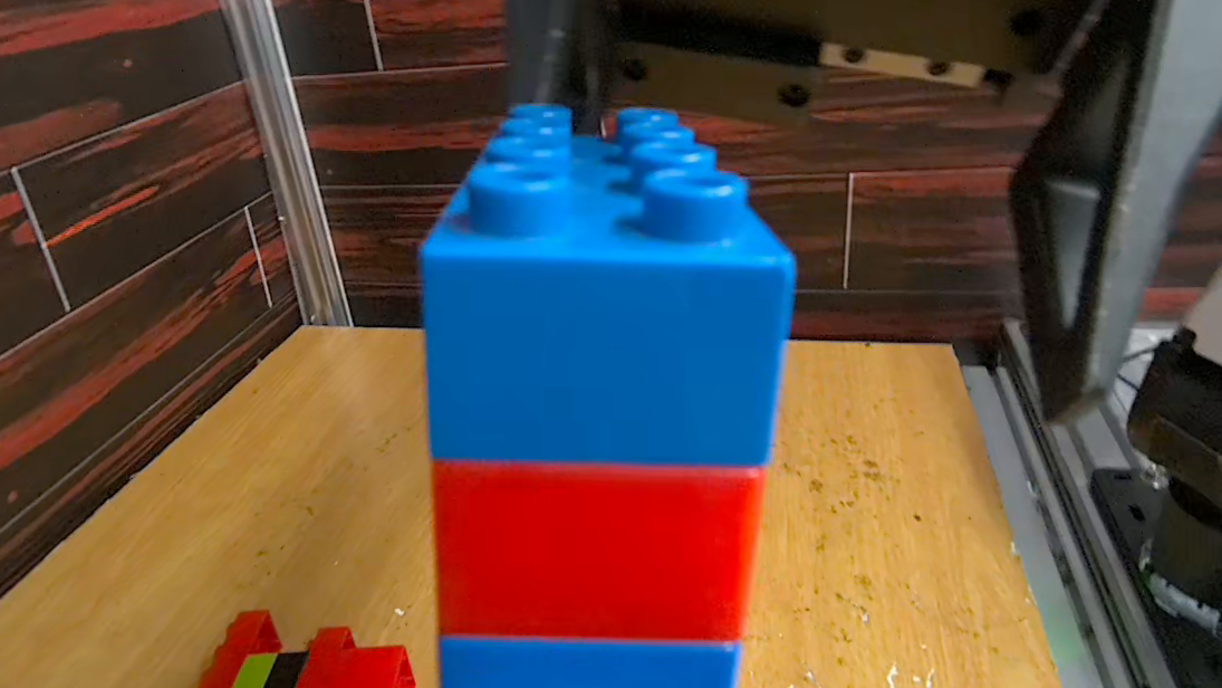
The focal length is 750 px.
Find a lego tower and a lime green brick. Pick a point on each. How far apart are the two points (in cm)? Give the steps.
Lego tower: pixel (604, 265), depth ≈ 6.4 cm
Lime green brick: pixel (255, 670), depth ≈ 43.1 cm
Offset in the image plane ≈ 26.9 cm
Depth offset = 43.1 - 6.4 = 36.7 cm
Distance = √(offset in the image plane² + depth offset²) = √(26.9² + 36.7²) = 45.5 cm
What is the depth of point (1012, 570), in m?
0.474
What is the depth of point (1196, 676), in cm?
38.7
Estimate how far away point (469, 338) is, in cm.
6.6
